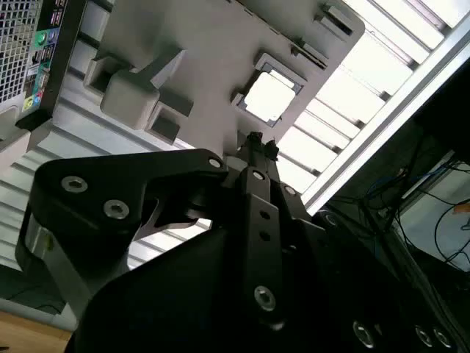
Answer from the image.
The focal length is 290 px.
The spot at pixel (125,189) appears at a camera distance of 82 mm.
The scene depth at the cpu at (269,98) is 305 mm.
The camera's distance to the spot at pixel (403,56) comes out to 302 mm.
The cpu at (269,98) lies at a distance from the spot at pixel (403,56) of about 148 mm.
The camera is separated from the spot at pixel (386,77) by 313 mm.
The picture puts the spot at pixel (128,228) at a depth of 72 mm.
